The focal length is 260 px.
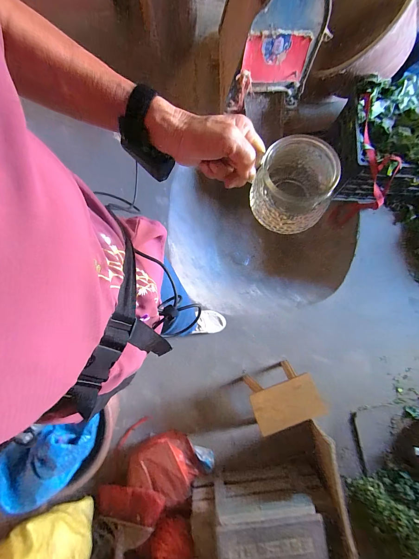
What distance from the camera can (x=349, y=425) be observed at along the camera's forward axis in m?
1.14

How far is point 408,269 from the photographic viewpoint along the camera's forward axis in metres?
1.26

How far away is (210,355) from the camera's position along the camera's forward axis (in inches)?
47.86

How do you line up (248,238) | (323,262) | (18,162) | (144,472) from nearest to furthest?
(18,162), (144,472), (323,262), (248,238)

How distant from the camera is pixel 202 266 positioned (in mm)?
1460

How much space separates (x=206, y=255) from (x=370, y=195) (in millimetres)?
880

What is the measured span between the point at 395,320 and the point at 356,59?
43.88 inches

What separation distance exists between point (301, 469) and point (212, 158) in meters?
1.18

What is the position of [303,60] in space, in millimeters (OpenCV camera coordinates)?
(364, -848, 1011)

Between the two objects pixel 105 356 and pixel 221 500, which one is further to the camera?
pixel 221 500

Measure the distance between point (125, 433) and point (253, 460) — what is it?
0.56 meters

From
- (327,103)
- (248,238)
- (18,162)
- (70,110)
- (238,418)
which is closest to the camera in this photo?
(18,162)

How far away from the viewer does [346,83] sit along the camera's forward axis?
117.9 cm

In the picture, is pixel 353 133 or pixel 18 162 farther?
pixel 353 133

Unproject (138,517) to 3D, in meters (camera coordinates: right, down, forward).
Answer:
(-0.254, 0.850, 0.933)

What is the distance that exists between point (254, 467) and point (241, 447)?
8.4 centimetres

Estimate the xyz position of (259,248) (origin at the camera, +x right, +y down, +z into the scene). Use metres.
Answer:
(0.341, -0.209, 1.775)

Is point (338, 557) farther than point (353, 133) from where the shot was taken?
No

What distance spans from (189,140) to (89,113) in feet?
0.40

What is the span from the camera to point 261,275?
156.2 cm

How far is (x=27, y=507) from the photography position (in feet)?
2.63

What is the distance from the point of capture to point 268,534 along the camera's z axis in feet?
2.46

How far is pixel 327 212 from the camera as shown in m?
1.46
